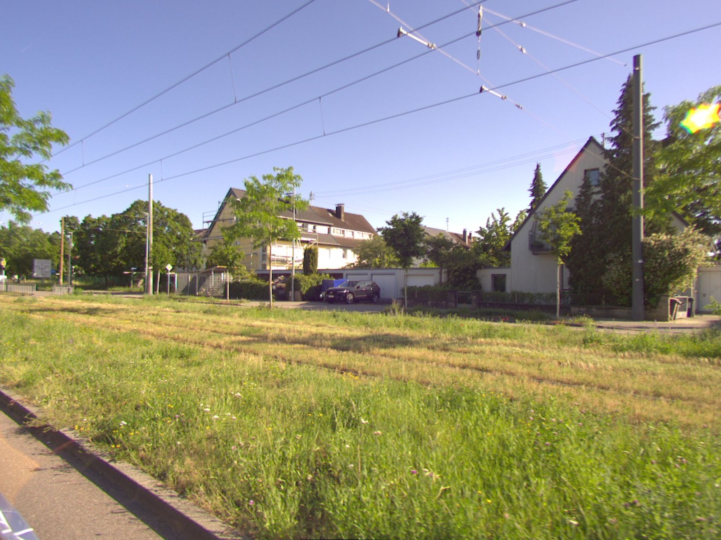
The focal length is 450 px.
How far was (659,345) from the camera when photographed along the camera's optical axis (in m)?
8.93

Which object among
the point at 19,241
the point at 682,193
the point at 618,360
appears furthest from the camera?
the point at 19,241

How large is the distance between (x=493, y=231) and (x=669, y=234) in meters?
23.7

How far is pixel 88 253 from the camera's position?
6552cm

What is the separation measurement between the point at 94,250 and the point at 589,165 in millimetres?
61530

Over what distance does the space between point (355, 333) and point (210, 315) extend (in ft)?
26.9

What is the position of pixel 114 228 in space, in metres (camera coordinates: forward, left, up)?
(60.34, 33.65, 5.51)

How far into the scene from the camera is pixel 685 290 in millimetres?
18867

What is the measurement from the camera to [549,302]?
22269mm

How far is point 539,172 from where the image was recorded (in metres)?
48.8

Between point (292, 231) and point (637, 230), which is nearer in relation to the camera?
point (292, 231)

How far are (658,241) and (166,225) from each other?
57601 mm

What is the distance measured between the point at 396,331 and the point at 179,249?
61.1 meters

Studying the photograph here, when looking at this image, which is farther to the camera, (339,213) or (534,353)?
(339,213)

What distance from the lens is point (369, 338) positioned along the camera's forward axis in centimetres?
1130

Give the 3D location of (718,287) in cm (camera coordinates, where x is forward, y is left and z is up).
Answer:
(2550, -1967, -93)

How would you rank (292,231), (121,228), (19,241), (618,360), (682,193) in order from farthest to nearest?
1. (19,241)
2. (121,228)
3. (292,231)
4. (682,193)
5. (618,360)

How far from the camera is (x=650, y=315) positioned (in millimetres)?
19311

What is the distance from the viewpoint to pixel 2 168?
1043cm

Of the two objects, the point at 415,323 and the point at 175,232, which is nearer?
the point at 415,323

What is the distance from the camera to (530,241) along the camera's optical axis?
2736 centimetres

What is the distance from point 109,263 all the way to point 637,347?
69.1m

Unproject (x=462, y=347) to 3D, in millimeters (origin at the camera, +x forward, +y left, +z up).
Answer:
(9679, -2161, -1615)
